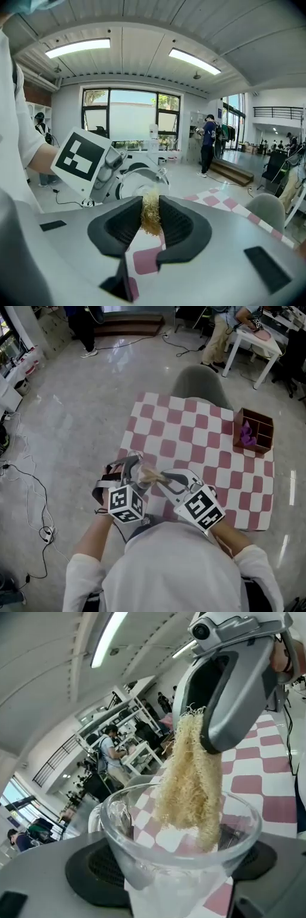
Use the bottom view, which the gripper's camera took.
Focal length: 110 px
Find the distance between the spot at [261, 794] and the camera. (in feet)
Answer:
0.6
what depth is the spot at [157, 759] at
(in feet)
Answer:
7.3
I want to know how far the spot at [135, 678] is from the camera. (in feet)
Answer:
11.9
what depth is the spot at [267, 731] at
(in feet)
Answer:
0.9
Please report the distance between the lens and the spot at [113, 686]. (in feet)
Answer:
10.4
